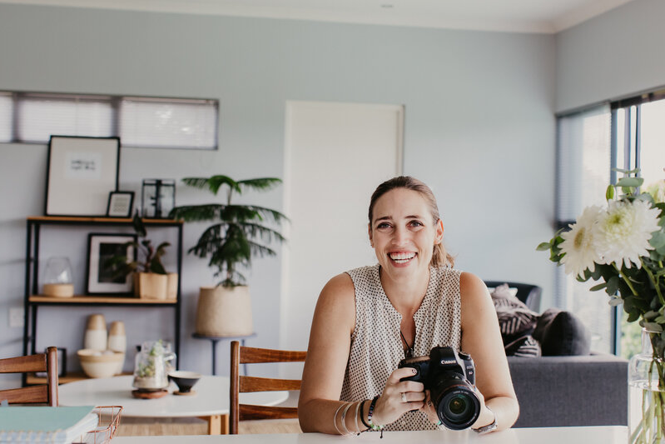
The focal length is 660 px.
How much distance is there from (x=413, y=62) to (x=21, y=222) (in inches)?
116

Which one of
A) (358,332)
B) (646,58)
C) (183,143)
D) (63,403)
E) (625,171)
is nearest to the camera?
(625,171)

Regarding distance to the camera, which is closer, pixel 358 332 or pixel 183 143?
pixel 358 332

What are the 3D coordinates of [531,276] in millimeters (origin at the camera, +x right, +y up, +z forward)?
(1471, -400, 4884)

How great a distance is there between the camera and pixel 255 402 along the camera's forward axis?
2541 millimetres

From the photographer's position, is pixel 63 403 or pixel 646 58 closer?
pixel 63 403

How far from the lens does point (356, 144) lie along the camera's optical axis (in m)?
4.80

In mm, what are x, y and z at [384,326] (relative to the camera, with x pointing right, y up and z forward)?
(124, -250, 1585)

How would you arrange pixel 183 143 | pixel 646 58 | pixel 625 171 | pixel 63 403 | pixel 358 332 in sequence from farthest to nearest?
pixel 183 143, pixel 646 58, pixel 63 403, pixel 358 332, pixel 625 171

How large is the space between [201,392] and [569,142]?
338 cm

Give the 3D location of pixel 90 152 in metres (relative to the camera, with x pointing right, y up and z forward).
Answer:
(-1.65, 0.48, 4.50)

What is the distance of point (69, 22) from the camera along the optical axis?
450cm

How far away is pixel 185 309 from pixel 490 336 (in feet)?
10.9

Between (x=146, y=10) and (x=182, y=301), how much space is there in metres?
2.02

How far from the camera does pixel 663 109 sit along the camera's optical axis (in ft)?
12.8

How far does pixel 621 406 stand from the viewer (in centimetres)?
268

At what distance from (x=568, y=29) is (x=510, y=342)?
2837mm

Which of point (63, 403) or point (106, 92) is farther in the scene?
point (106, 92)

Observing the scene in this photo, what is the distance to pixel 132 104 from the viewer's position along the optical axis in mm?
4585

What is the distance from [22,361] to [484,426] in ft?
3.77

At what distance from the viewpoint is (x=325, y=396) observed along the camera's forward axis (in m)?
1.46

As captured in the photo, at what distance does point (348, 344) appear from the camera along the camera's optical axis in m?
1.55

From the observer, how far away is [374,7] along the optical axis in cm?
456
